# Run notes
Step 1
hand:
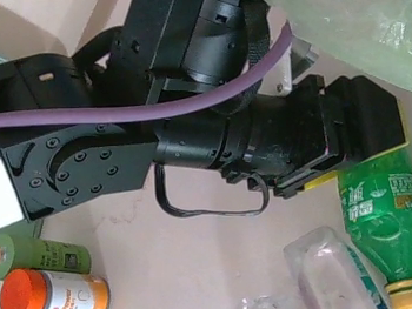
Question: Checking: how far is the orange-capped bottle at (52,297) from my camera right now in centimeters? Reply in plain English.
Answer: Looking through the camera, the orange-capped bottle at (52,297) is about 45.7 cm away.

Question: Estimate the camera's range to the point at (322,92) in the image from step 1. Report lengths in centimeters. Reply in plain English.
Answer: Relative to the camera, the point at (322,92) in the image from step 1 sits at a depth of 32.7 cm.

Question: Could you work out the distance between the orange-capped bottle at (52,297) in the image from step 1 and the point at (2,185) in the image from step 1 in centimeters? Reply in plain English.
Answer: The estimated distance from the point at (2,185) in the image from step 1 to the orange-capped bottle at (52,297) in the image from step 1 is 27.8 cm.

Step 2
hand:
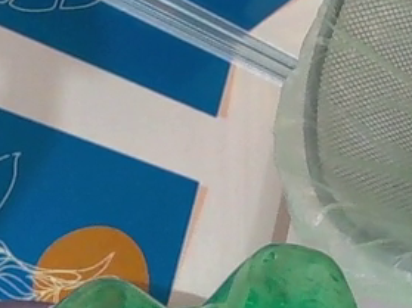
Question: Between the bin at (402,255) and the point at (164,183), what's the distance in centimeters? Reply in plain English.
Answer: The segment joining the bin at (402,255) and the point at (164,183) has a length of 65.4 cm.

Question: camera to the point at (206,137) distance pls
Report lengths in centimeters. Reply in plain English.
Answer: From where the picture was taken, the point at (206,137) is about 90.1 cm away.

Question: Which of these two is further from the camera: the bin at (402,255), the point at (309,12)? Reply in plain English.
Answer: Of the bin at (402,255) and the point at (309,12), the one with the larger depth is the point at (309,12).

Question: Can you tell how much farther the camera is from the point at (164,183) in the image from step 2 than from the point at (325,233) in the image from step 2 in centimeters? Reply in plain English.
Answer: Depth-wise, the point at (164,183) in the image from step 2 exceeds the point at (325,233) in the image from step 2 by 59.6 cm.

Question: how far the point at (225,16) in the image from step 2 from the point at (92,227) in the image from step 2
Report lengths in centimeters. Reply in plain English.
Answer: As the crow flies, the point at (225,16) in the image from step 2 to the point at (92,227) in the image from step 2 is 37.7 cm.

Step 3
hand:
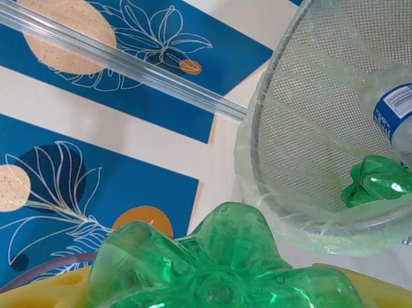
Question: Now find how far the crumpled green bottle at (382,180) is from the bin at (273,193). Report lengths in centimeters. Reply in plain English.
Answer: distance from the bin at (273,193) to the crumpled green bottle at (382,180) is roughly 9.8 cm

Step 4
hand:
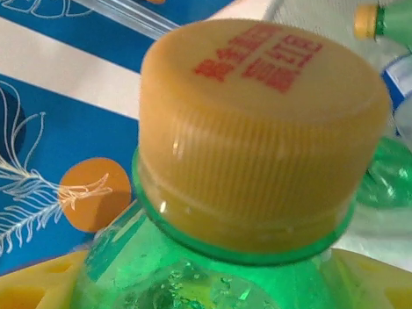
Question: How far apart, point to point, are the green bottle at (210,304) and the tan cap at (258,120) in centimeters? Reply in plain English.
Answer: The tan cap at (258,120) lies at a distance from the green bottle at (210,304) of about 3.6 cm.

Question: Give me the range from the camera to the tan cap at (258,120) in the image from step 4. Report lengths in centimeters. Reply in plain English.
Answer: From the lens, the tan cap at (258,120) in the image from step 4 is about 5.2 cm away.

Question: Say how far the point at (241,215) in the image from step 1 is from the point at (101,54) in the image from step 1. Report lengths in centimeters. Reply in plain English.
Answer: The point at (241,215) in the image from step 1 and the point at (101,54) in the image from step 1 are 23.5 cm apart.

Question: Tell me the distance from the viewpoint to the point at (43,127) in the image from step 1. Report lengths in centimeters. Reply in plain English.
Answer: The point at (43,127) in the image from step 1 sits 21.4 cm from the camera.

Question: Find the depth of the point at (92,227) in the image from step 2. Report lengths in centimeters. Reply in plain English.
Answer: From where the picture was taken, the point at (92,227) in the image from step 2 is about 79.6 cm away.

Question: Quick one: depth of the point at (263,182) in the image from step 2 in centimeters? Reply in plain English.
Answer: The camera is separated from the point at (263,182) in the image from step 2 by 93.1 cm.

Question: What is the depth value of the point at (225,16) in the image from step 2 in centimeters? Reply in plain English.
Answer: The scene depth at the point at (225,16) in the image from step 2 is 90.3 cm.

